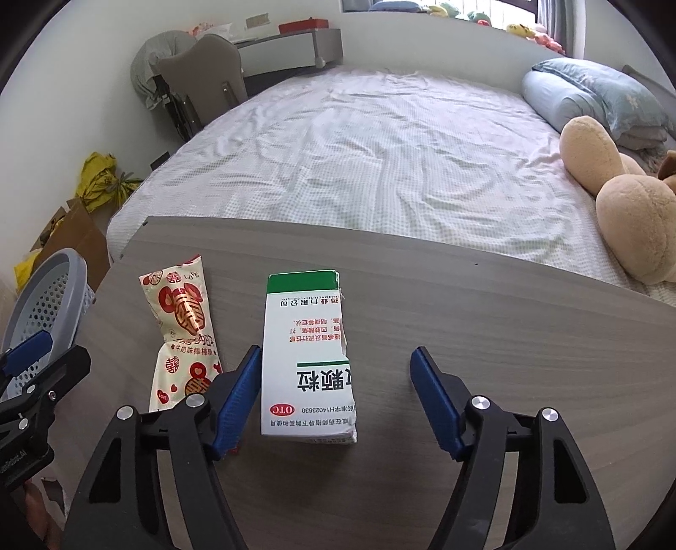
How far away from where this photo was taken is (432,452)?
99mm

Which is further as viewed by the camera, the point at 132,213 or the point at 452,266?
the point at 132,213

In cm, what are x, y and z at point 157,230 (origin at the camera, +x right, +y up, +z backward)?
(-18.8, 5.5, -21.8)

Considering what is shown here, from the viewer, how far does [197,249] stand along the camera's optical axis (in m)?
0.191

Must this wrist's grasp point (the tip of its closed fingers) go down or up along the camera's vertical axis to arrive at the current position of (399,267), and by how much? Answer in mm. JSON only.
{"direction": "up", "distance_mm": 46}

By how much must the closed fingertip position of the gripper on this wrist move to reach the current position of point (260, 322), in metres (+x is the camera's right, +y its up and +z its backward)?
(-0.047, 0.013, -0.019)

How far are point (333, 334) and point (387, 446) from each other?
6.1cm

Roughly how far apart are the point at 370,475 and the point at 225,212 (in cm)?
38.6

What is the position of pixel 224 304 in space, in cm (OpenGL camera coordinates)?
(-7.4, -1.4, -15.8)

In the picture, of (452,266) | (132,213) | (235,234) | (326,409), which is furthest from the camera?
(132,213)

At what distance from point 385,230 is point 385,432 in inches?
9.82

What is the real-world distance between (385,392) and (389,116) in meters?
0.656

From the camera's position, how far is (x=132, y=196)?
19.02 inches

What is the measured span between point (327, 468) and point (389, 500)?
3.4 cm

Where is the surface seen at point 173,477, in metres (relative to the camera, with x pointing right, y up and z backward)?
(-0.094, -0.110, -0.093)

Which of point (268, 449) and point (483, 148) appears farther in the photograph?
point (483, 148)

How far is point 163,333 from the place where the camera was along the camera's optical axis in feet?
0.449

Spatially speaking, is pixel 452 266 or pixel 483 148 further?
pixel 483 148

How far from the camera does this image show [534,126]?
58.8 cm

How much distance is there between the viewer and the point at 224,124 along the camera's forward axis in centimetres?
64.6

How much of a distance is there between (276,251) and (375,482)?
0.155 m

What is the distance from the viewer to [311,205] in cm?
35.4

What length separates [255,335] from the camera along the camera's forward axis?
5.65 inches

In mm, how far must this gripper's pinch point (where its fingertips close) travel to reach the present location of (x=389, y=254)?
75

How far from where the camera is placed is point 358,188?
0.366 m

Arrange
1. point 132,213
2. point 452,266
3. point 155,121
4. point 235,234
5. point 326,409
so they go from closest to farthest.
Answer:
point 326,409, point 452,266, point 235,234, point 132,213, point 155,121

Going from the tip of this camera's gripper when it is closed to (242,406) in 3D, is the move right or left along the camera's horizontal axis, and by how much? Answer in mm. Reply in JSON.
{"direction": "left", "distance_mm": 37}
